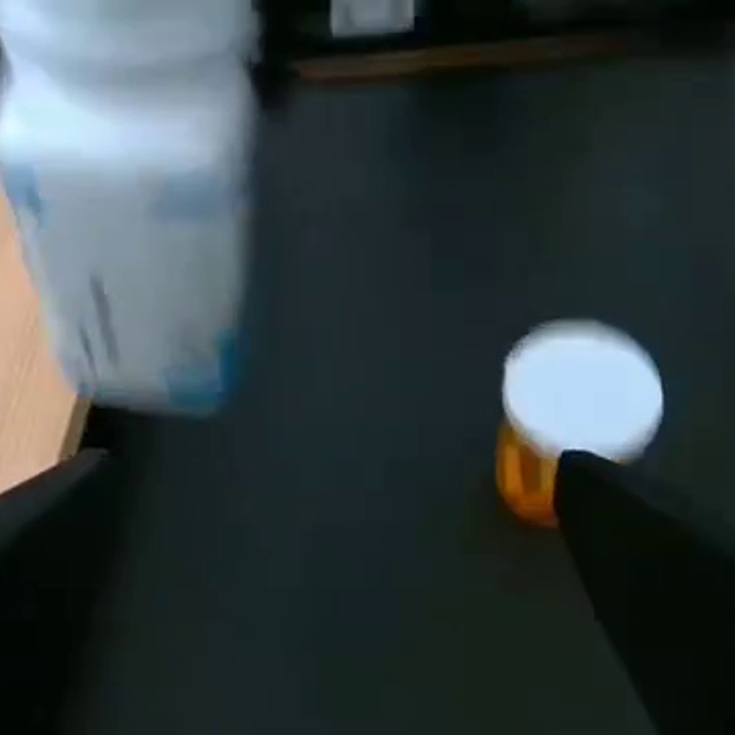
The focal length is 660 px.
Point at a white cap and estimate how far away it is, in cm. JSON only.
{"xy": [582, 384], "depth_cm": 20.0}
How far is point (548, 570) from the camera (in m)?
0.235
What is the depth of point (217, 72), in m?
0.091
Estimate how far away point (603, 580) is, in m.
0.093
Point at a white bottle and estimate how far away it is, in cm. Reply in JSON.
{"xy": [125, 94], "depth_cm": 8.7}
